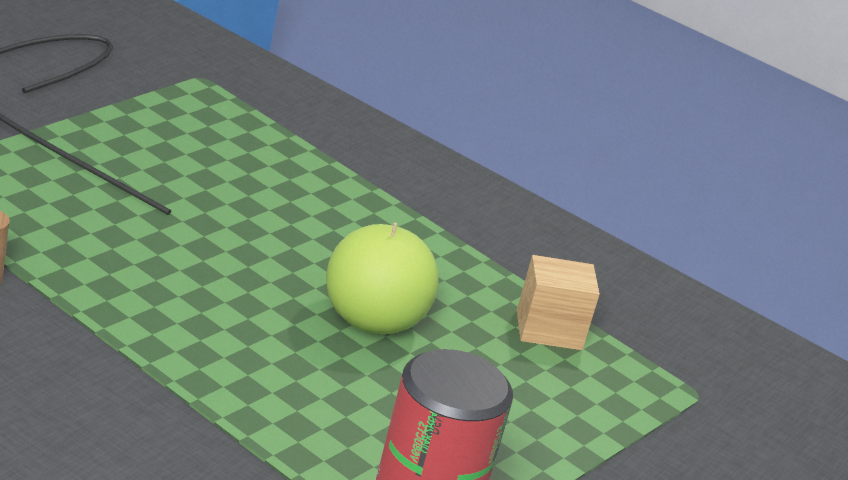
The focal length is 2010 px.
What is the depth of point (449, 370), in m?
1.170
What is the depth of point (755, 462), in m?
1.371
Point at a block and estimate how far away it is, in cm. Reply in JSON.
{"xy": [557, 302], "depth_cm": 141.6}
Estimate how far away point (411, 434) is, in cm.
115.6
